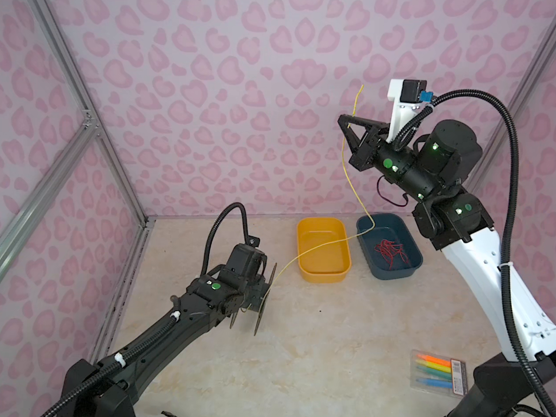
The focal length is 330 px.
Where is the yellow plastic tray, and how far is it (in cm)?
(323, 248), 78.2 cm
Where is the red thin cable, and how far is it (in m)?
(388, 249), 1.077 m
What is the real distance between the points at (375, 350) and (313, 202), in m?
0.568
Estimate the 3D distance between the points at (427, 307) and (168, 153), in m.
0.935
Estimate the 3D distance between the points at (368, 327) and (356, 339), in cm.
5.4
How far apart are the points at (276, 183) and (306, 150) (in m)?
0.162
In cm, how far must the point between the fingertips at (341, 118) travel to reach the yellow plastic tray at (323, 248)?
30.5
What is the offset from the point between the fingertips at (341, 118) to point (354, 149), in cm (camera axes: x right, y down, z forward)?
2.0, 6.1, -1.8
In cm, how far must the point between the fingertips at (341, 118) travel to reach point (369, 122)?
6.7
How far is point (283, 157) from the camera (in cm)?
108.0
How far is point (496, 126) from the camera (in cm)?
99.8
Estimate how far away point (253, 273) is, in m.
0.653
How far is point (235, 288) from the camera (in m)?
0.621
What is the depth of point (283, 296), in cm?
101.9
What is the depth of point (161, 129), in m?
0.994
